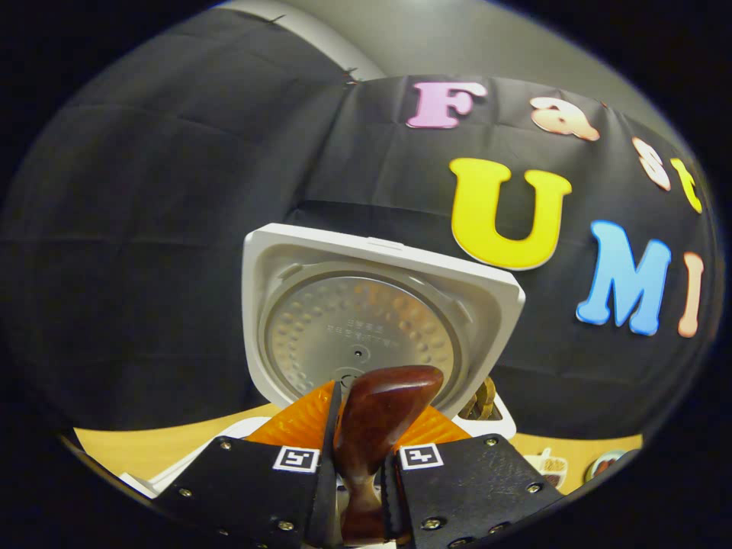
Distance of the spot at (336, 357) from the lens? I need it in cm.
19.7 cm
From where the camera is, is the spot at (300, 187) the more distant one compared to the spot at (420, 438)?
yep
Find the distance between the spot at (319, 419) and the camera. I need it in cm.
9.1 cm
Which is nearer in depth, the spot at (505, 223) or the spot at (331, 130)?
the spot at (505, 223)
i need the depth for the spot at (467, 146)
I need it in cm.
57.4 cm
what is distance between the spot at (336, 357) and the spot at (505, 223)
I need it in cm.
54.9 cm
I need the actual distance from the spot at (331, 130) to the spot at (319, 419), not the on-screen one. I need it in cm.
98.0 cm
